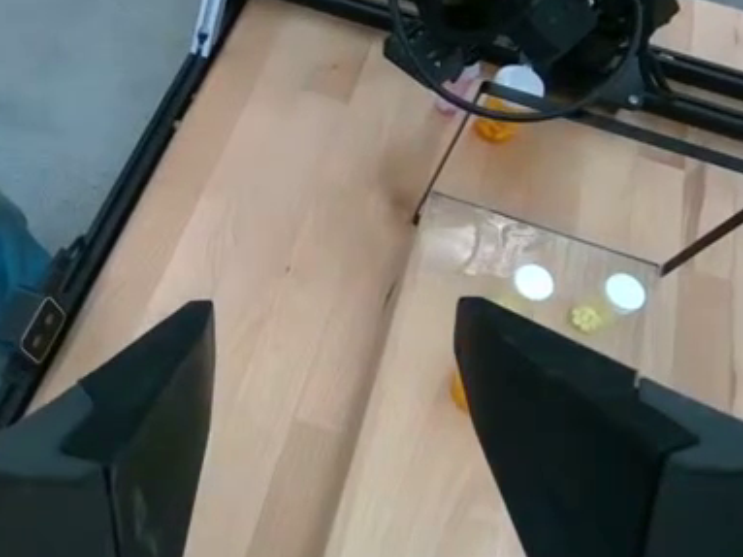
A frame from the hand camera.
side-to-side offset of the bottle at pixel column 623, row 299 from fingertips
Use cm.
right 22.0 cm
Measured only along the gripper's pointing direction, how far away from the fingertips is the bottle at pixel column 623, row 299? Use cm.
28.2 cm
